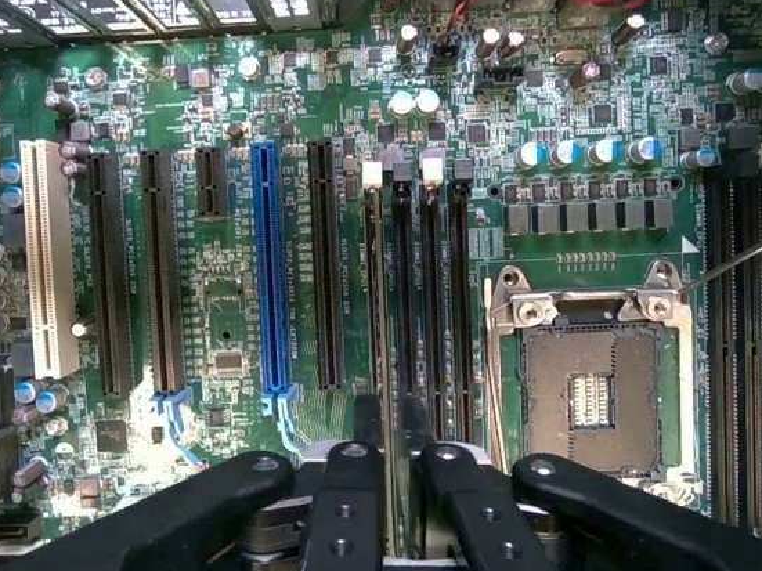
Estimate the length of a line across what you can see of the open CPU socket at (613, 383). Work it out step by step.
Physical span ≈ 6.4 cm
Edge pixels: (520, 388), (691, 379)
Apparent span = √((691 - 520)² + (388 - 379)²) = 171 px
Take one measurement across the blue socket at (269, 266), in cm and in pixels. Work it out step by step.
Physical span ≈ 9.0 cm
Edge pixels: (262, 142), (277, 398)
Apparent span = √((277 - 262)² + (398 - 142)²) = 256 px
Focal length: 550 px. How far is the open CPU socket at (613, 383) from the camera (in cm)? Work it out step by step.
Depth = focal length · physical span / apparent span = 550 · 6.4 / 171 = 20.6 cm
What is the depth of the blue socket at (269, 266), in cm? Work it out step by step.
Depth = focal length · physical span / apparent span = 550 · 9.0 / 256 = 19.3 cm
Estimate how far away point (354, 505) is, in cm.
8.9
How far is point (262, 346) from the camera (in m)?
0.198
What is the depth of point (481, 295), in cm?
19.9
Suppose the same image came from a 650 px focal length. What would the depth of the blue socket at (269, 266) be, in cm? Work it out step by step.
Depth = focal length · physical span / apparent span = 650 · 9.0 / 256 = 22.9 cm
